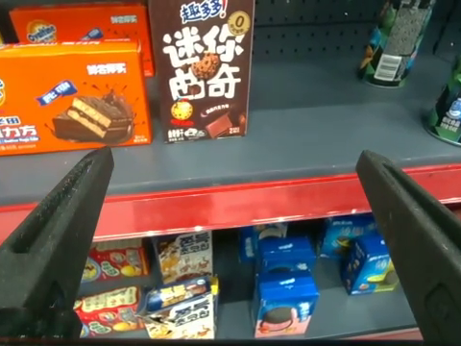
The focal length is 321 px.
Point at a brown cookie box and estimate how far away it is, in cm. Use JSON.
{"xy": [203, 70], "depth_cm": 29.8}
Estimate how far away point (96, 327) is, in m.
0.556
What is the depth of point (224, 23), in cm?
27.7
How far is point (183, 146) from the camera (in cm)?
33.7
